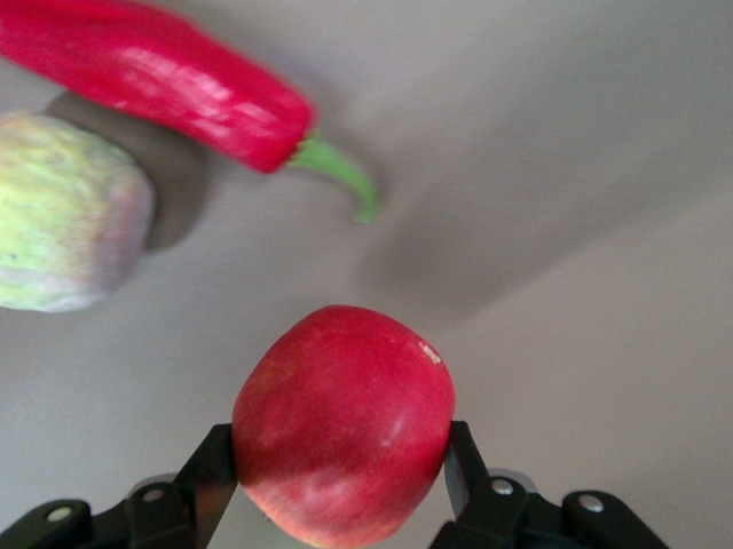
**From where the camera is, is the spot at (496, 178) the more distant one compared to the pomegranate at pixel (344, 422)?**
yes

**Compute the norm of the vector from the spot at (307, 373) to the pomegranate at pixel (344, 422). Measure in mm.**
18 mm

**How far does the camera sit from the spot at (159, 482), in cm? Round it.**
11 cm

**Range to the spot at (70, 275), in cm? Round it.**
17 cm

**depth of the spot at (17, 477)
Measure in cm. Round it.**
31 cm

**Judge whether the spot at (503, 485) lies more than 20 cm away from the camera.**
no

